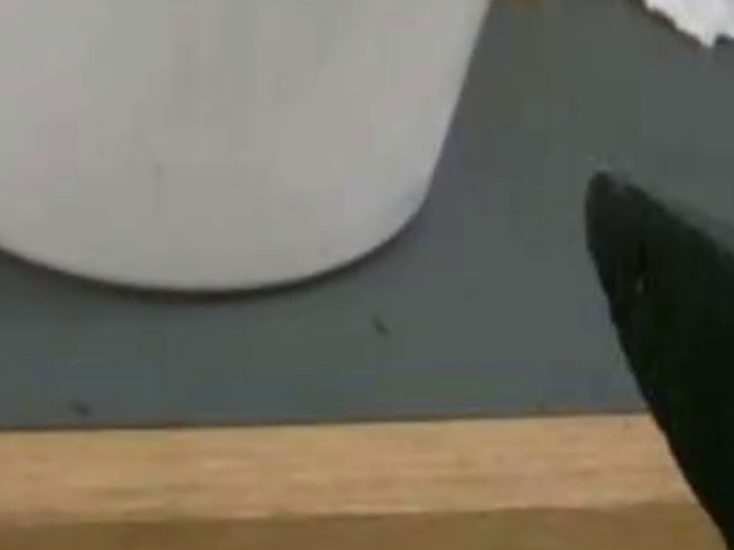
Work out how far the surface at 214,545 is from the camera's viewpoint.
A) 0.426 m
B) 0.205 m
B
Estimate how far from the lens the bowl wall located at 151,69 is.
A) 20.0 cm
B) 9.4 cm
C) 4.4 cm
A
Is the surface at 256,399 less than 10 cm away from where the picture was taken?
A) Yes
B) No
B
